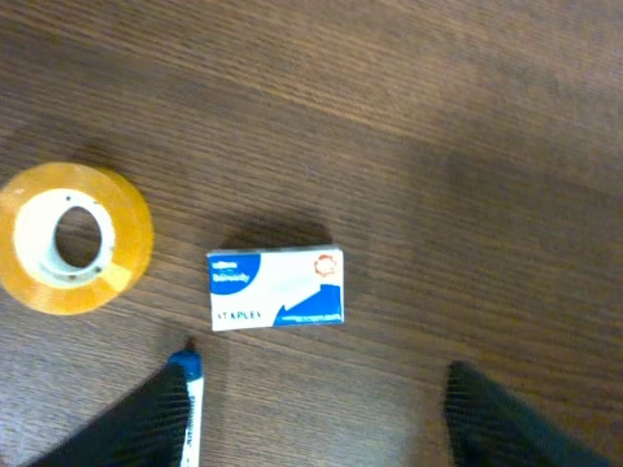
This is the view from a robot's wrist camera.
the box near (277,287) lateral position vs fingertips = Left: 0.7 inches
fingers to the box near (277,287) forward along the gripper's axis = 2.6 inches
the yellow tape roll near (60,289) L/R of the jaws = Left
